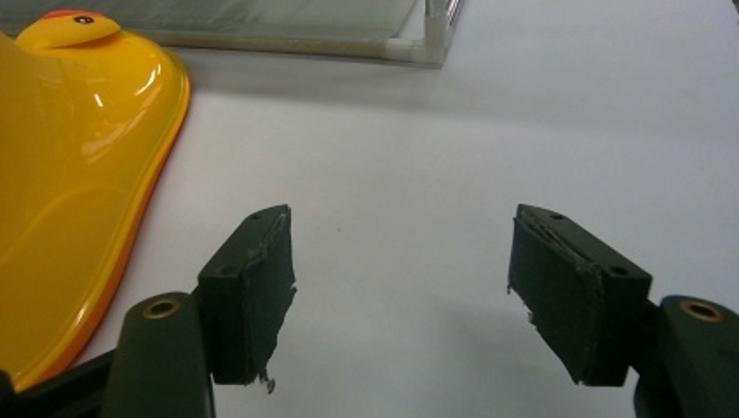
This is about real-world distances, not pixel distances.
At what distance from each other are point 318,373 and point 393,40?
0.581ft

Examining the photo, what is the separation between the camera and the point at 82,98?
17.6 cm

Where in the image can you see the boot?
[77, 175]

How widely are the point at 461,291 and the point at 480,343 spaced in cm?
1.9

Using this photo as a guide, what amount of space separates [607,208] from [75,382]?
0.545 feet

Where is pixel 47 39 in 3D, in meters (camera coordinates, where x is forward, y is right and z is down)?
(0.176, -0.150, -0.079)

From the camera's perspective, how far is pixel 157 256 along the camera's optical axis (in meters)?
0.159

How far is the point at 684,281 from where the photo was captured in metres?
0.126

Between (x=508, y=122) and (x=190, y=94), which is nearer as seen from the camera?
(x=508, y=122)

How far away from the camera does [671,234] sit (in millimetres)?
136

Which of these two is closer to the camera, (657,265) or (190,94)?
(657,265)

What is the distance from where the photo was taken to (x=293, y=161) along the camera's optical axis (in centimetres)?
18.3

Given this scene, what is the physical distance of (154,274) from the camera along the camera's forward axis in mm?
155

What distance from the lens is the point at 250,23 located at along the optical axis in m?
0.267

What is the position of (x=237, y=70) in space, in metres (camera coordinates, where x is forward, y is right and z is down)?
(0.237, -0.082, -0.087)

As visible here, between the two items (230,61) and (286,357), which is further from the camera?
(230,61)

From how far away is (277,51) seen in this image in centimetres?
24.1

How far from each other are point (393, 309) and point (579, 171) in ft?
0.321
